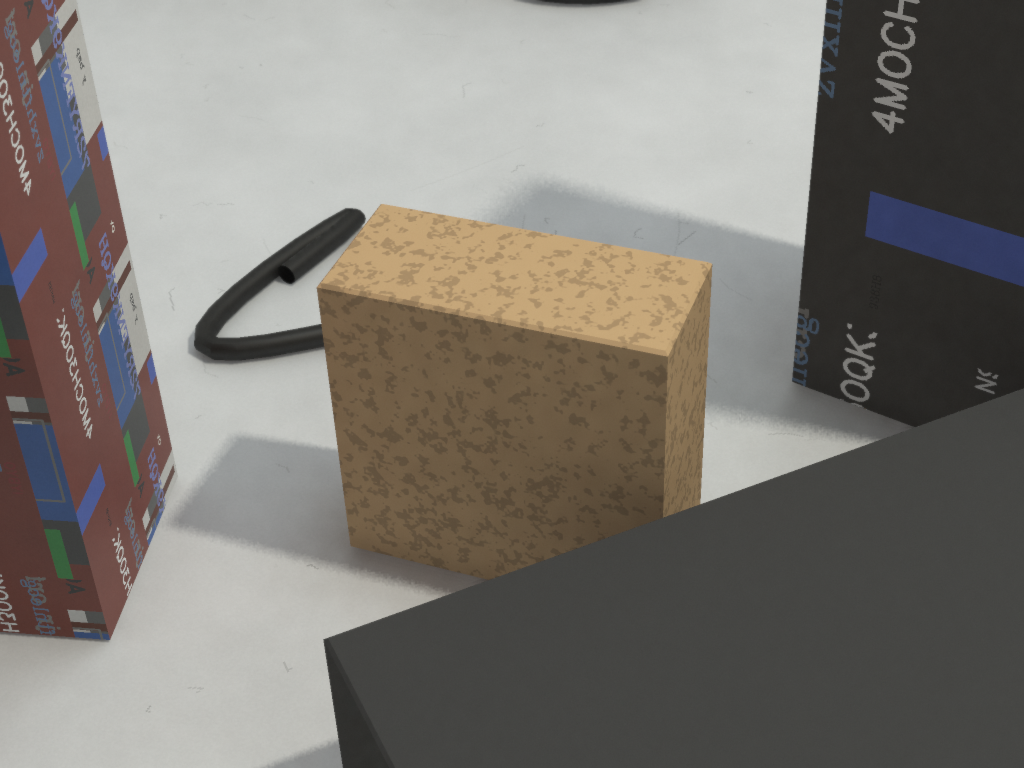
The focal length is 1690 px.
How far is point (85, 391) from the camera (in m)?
0.37
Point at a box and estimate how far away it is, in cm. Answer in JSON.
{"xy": [510, 389], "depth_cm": 36.8}
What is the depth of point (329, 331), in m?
0.38
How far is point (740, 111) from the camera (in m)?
0.58
